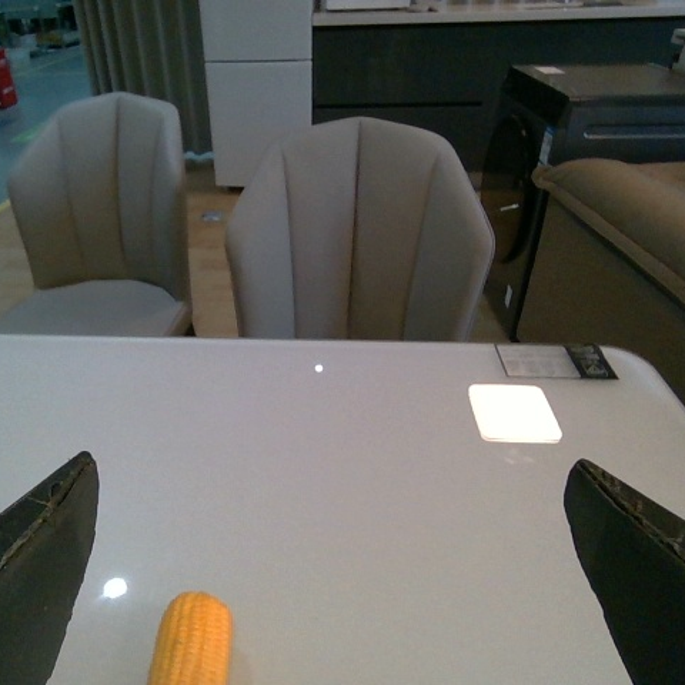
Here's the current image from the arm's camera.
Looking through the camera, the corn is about 37.2 cm away.
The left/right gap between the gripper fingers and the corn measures 6.8 cm to the left.
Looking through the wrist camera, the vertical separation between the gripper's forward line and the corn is 28.2 cm down.
